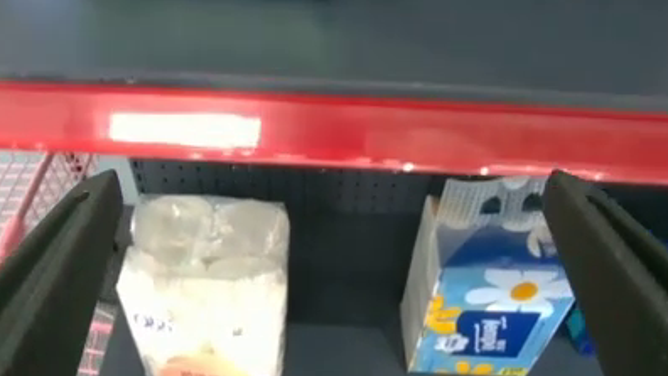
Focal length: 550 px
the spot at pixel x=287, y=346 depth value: 67 cm
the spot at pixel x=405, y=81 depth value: 32 cm
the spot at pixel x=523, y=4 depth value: 40 cm
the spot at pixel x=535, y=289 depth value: 53 cm
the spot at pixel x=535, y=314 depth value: 56 cm
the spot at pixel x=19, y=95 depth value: 31 cm
